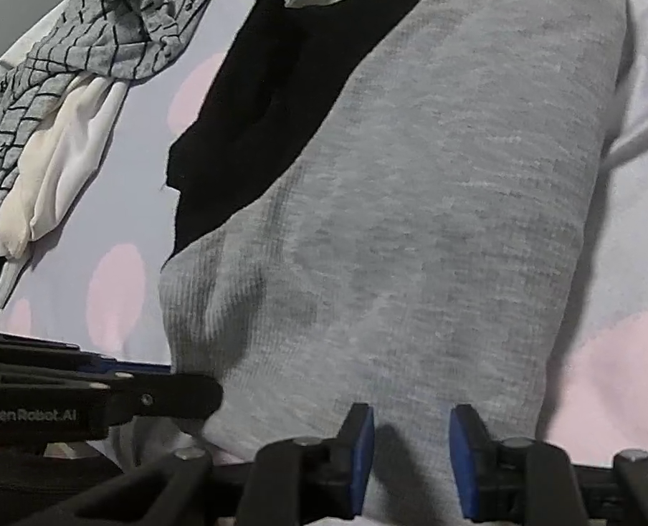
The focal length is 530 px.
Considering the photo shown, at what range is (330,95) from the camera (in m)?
0.24

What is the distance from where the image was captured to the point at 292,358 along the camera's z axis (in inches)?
7.63

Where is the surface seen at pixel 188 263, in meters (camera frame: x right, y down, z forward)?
(-0.055, 0.000, 0.212)

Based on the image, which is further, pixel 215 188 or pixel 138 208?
pixel 138 208

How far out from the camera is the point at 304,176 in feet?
0.72

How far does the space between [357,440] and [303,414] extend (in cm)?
7.9

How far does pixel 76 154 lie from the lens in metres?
0.40

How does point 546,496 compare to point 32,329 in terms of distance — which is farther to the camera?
point 32,329

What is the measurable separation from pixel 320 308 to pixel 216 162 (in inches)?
3.73

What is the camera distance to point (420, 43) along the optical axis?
0.22 m

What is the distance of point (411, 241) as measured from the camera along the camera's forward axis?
0.18m

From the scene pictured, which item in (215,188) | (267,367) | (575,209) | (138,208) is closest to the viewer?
(575,209)

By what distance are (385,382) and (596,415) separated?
7.0 cm

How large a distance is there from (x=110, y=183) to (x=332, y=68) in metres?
0.21

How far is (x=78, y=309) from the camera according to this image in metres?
0.34

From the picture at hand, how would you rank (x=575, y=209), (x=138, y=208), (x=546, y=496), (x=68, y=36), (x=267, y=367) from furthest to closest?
1. (x=68, y=36)
2. (x=138, y=208)
3. (x=267, y=367)
4. (x=575, y=209)
5. (x=546, y=496)

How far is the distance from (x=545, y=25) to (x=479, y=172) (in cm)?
7.1

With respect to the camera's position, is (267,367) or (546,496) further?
(267,367)

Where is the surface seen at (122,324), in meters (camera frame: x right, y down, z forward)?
(-0.122, 0.035, 0.304)

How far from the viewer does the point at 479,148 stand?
0.18m

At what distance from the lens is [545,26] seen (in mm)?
181

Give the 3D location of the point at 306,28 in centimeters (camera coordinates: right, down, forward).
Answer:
(-1.3, -12.5, 26.7)

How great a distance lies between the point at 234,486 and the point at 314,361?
0.10 metres
